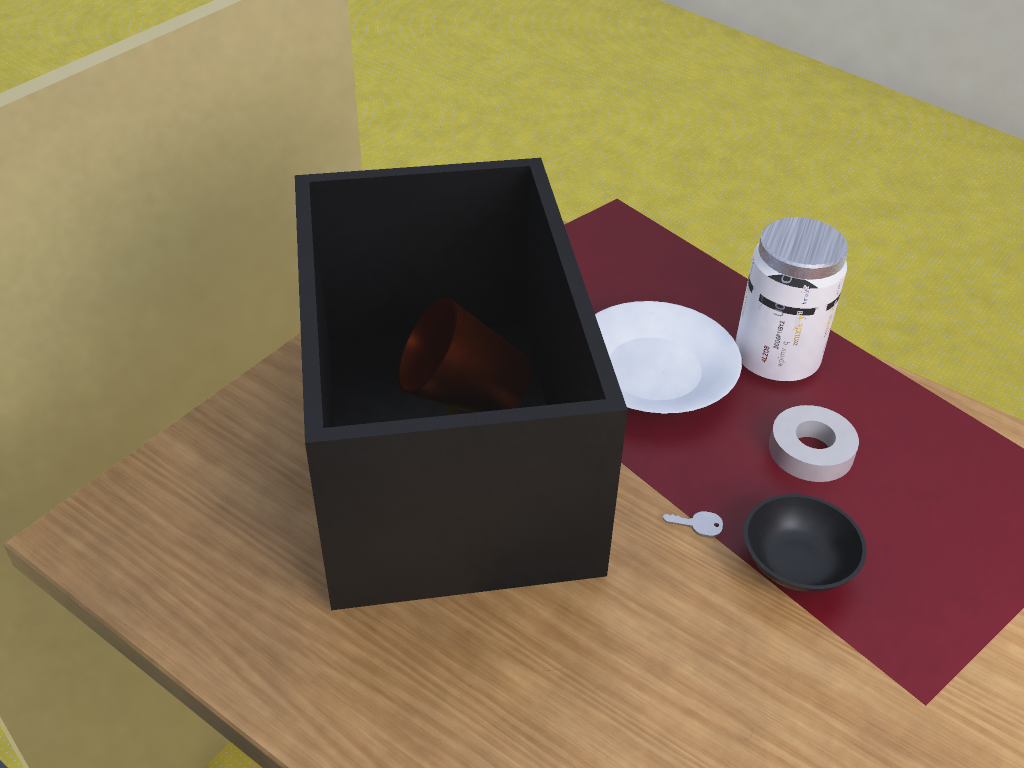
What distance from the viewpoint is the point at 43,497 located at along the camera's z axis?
1.13 meters

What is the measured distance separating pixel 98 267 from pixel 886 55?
8.667 ft

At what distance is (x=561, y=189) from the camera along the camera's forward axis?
2.74 meters

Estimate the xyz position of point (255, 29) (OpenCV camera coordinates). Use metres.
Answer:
(-0.252, -0.349, 1.090)

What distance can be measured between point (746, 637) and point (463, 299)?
0.39 metres

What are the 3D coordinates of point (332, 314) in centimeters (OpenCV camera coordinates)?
(-15.7, -6.1, 97.1)

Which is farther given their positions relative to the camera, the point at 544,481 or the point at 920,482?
the point at 920,482

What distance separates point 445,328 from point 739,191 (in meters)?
2.01

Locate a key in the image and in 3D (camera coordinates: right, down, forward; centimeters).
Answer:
[699, 523], at (14.3, 10.6, 84.4)

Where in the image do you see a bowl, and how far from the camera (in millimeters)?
(804, 542), 831 millimeters

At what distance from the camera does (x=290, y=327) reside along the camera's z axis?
1.34 m

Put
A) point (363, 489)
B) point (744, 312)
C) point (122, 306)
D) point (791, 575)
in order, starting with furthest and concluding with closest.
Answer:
point (122, 306)
point (744, 312)
point (791, 575)
point (363, 489)

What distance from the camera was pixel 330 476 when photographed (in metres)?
0.69

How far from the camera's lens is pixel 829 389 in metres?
0.96

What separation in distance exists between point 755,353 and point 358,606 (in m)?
0.40

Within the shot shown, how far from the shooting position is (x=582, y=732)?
718 millimetres

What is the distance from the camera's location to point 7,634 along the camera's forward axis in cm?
116.8

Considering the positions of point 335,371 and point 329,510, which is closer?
point 329,510

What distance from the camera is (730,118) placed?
9.890ft
